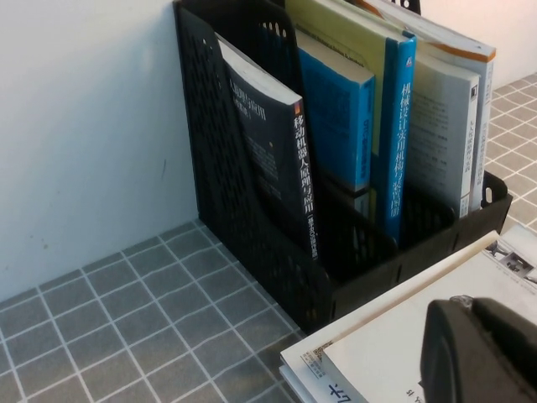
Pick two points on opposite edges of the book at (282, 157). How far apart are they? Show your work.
True size ≈ 17.9 cm
Edge pixels: (258, 66), (309, 253)
Size in pixels = sqrt((309 - 258)^2 + (253 - 66)^2) = 194 px
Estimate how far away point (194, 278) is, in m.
0.608
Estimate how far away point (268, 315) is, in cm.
56.1
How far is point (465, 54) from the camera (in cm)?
45.1
